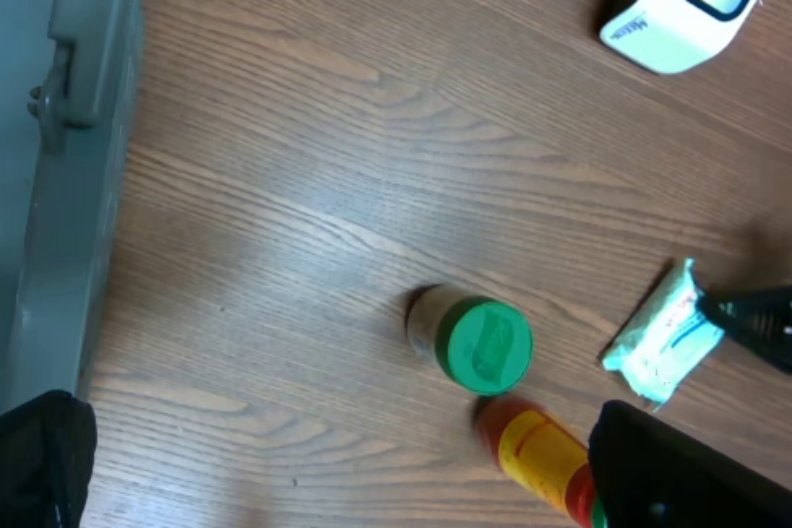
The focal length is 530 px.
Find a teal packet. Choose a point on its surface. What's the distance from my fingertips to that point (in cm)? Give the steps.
Where the fingertips would meet: pixel (332, 423), depth ~ 9.5 cm
Teal packet: pixel (669, 335), depth ~ 47.3 cm
Forward = object depth - fingertip depth = 47.3 - 9.5 = 37.8 cm
Right of the fingertips ~ 30.1 cm
Down from the fingertips ~ 5.5 cm
Distance = sqrt(forward**2 + right**2 + down**2) = sqrt(37.8**2 + 30.1**2 + 5.5**2) = 48.6 cm
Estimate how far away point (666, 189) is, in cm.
49.1
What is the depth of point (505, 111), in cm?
45.2
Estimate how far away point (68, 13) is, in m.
0.203
